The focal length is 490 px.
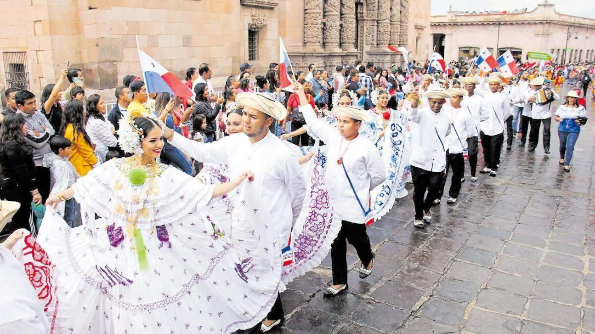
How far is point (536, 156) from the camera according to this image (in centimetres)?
1198

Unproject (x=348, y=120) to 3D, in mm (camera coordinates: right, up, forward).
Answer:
(505, 465, 4910)

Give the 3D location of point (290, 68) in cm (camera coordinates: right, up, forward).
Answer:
(-9, 128, 639)

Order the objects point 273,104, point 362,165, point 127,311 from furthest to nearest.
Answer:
point 362,165 → point 273,104 → point 127,311

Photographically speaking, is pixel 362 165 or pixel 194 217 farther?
pixel 362 165

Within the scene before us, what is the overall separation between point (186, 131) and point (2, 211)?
5.15 metres

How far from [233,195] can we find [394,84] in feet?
42.3

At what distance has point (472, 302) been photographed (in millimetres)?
4930

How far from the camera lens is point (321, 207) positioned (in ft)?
15.5

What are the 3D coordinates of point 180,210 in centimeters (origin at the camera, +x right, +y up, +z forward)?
(-83, -31, 353)

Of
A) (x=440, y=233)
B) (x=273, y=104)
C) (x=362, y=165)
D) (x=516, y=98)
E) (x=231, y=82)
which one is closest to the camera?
(x=273, y=104)

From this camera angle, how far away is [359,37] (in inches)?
1027

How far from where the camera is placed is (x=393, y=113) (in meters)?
7.63

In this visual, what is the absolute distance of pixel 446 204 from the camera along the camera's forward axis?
26.9 feet

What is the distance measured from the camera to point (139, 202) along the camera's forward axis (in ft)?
11.4

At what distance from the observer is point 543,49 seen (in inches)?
2281

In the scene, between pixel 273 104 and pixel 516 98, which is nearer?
pixel 273 104

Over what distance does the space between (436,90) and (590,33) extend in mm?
80062

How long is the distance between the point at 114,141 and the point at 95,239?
3.44 m

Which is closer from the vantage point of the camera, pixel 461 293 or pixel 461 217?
pixel 461 293

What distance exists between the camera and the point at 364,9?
25.6 meters

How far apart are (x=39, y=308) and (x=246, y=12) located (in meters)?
15.5

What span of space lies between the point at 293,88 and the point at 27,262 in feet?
10.4
